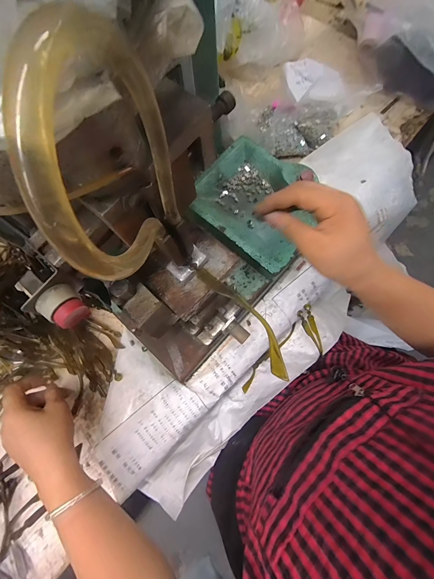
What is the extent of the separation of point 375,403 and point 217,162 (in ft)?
1.307

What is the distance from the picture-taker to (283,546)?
0.719 ft

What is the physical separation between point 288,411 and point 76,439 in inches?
12.77

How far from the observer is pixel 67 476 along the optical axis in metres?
0.303

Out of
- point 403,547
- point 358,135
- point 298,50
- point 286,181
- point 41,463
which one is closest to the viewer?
point 403,547

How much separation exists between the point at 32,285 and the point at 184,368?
257 millimetres

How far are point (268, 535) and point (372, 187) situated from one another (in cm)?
55.7

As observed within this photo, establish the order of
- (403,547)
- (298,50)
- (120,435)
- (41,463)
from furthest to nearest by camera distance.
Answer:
(298,50) > (120,435) > (41,463) > (403,547)

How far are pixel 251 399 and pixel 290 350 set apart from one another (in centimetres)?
13.2

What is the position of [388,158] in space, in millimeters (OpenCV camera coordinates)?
(358, -273, 562)

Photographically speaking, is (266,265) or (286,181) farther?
(286,181)

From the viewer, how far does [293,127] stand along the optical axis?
20.18 inches

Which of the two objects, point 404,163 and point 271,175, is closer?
point 271,175

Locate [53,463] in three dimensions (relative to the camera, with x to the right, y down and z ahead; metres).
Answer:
(-0.183, 0.195, 0.301)

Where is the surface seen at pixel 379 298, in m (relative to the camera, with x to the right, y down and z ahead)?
(0.172, 0.009, 0.284)

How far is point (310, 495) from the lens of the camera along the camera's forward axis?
230mm

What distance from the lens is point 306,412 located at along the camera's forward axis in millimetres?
326

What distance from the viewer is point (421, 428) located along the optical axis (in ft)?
0.741

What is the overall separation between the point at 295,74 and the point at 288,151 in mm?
239

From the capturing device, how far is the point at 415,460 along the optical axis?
209mm

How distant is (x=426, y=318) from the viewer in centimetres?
29.9

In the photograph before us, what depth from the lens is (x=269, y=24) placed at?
531mm

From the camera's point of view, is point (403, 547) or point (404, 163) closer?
point (403, 547)
